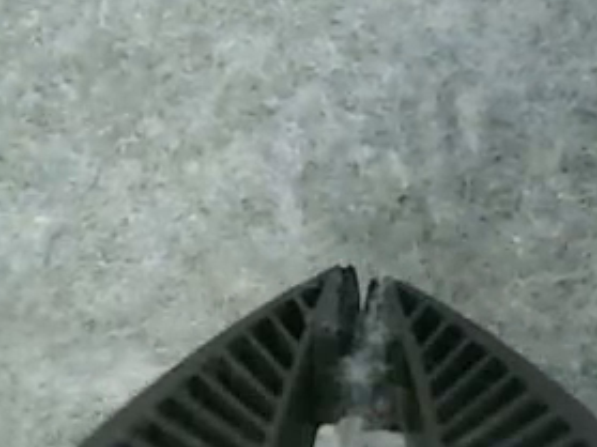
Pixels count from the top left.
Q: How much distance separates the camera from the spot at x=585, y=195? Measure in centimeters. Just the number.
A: 15.7
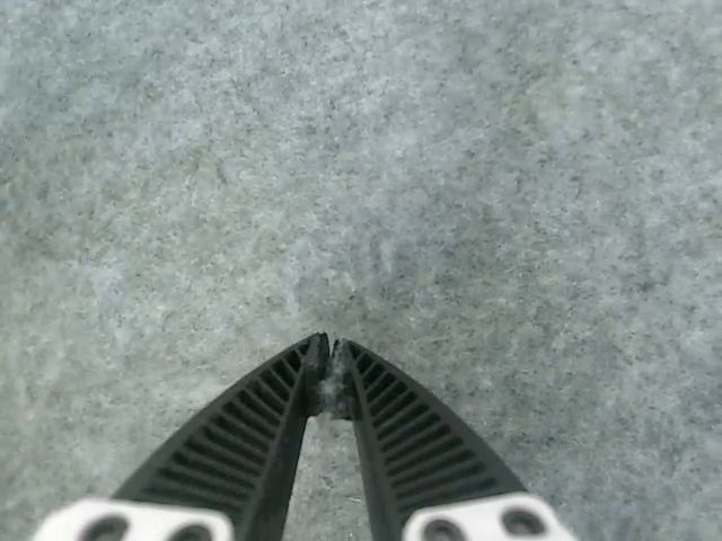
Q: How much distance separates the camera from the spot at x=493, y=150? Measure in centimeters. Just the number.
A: 17.0
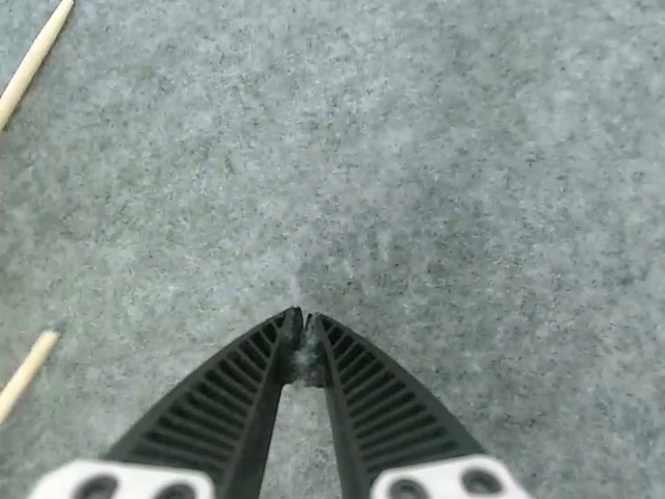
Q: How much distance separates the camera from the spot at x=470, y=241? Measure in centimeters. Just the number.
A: 16.2
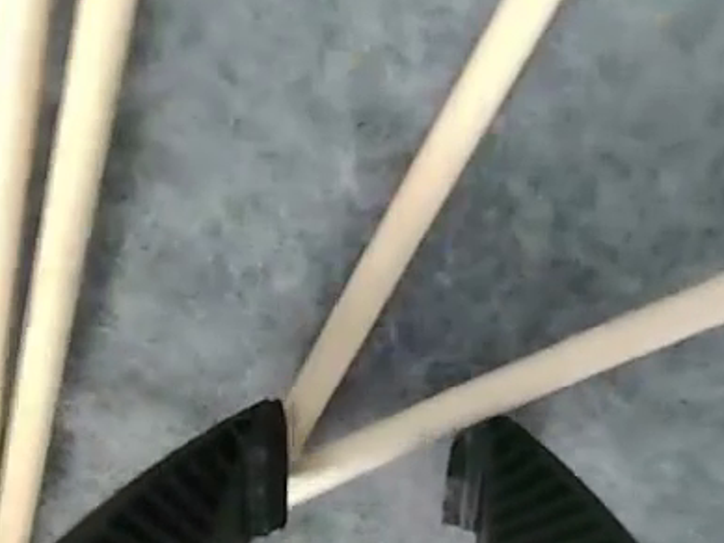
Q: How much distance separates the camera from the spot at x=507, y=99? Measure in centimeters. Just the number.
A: 10.3
